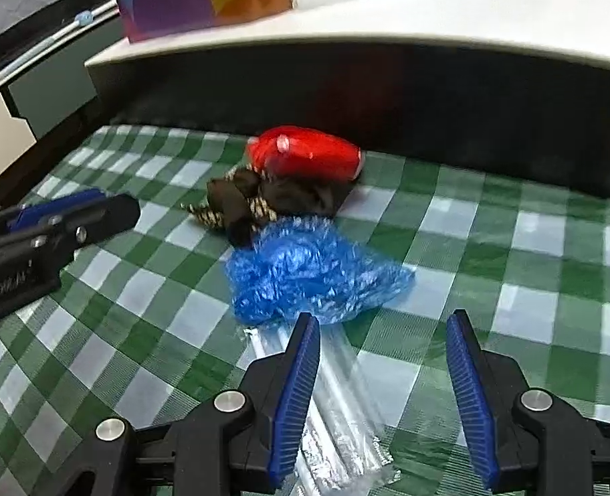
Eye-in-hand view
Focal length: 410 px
Give me the depth of the blue bag @ <309, 272>.
20.9 cm
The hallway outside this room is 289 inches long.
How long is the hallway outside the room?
The hallway outside the room is 289 inches long.
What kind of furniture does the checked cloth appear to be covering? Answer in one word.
Table
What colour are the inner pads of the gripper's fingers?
Dark blue
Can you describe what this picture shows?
A robot gripper with two fingers reaches towards crumpled blue plastic, clear plastic, a dark patterned fabric item and a shiny red item on a green and white checked cloth.
How far does the camera sit from the surface at <281, 272>?
21.4 cm
